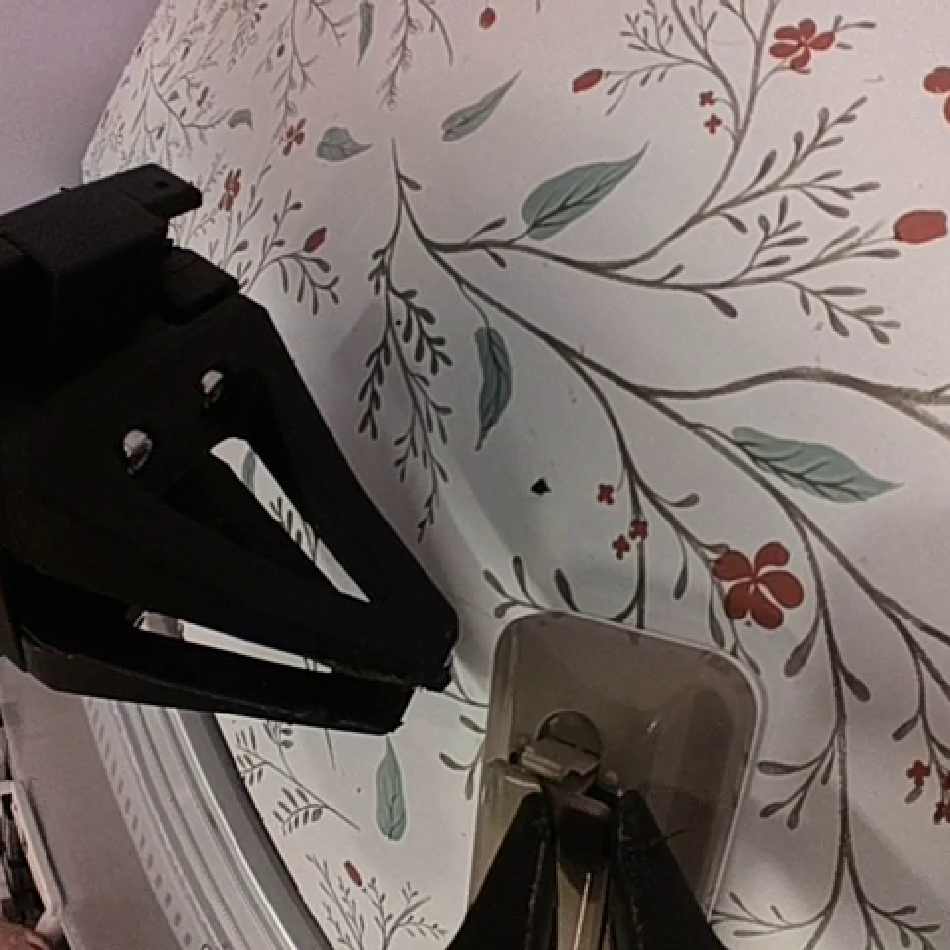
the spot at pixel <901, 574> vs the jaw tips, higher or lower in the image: higher
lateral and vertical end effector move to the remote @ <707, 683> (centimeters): right 2, then up 1
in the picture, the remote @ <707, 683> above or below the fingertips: above
